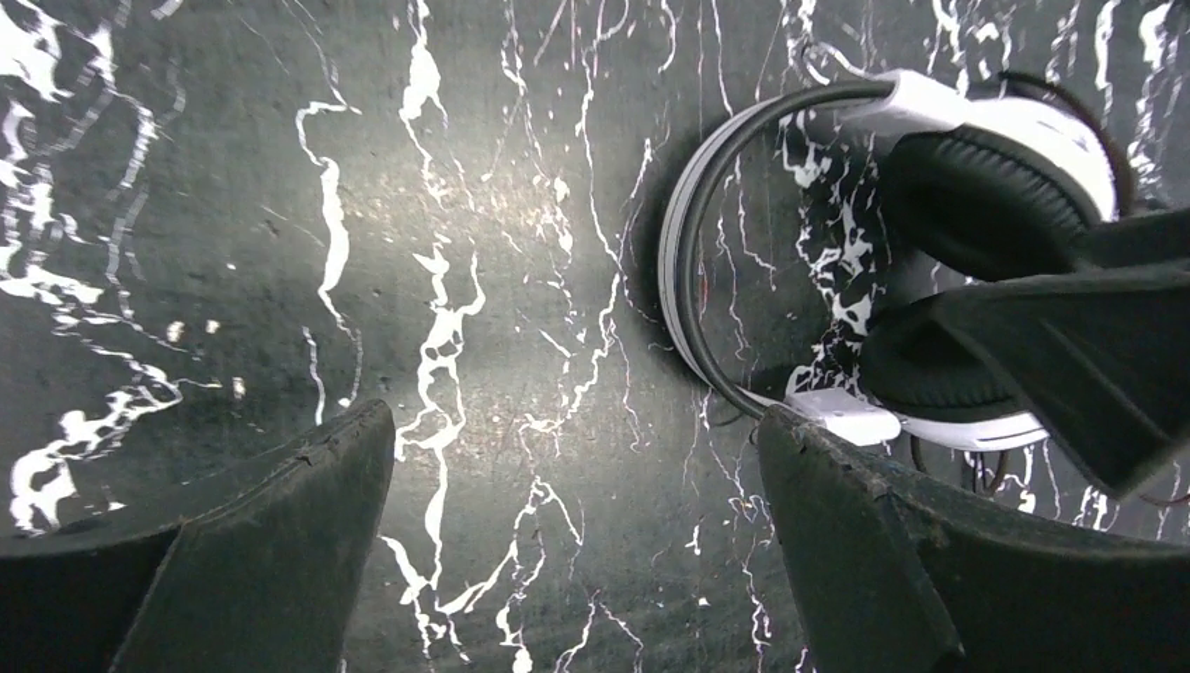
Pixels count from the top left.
Looking at the picture, what's the actual width of the black ear cushion @ 981,202?
1. 8.6 cm
2. 18.6 cm
=> 1.
How long would a straight line from the headset @ 1002,171 to the black ear cushion @ 981,202 be?
=> 1.7 cm.
What depth does the camera see the headset @ 1002,171 at?
1. 11.7 cm
2. 24.7 cm
3. 52.4 cm
=> 2.
